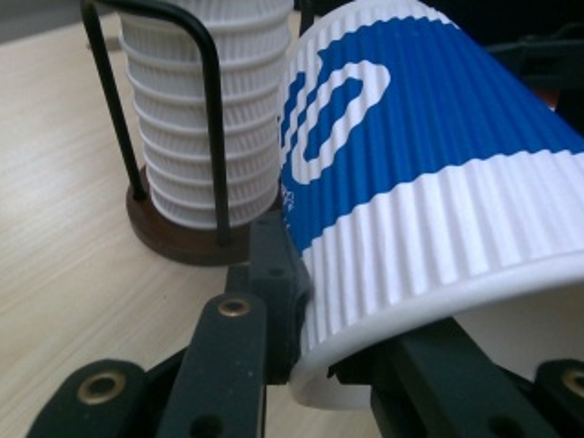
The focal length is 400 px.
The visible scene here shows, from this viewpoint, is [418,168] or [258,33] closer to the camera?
[418,168]

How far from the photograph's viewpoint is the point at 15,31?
1385 millimetres

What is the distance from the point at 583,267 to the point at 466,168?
0.020 meters

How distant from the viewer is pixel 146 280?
203 millimetres

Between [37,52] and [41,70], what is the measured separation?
5.0 cm

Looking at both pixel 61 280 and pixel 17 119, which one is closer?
pixel 61 280

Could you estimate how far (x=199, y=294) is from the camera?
0.655 ft

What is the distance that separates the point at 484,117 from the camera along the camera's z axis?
6.8 cm

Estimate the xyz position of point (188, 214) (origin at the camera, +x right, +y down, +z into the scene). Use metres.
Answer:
(-0.056, -0.002, 0.212)

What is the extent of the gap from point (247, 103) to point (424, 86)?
0.111 metres

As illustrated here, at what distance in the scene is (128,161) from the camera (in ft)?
0.700

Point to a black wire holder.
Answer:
(214, 137)

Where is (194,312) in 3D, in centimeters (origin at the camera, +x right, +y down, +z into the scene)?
(-4.8, 4.6, 19.2)

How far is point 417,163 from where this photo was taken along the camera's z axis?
6.7 cm

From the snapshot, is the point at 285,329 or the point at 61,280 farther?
the point at 61,280

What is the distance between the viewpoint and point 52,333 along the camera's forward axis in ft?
0.577

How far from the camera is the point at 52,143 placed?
28.5 cm

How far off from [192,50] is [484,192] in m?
0.129
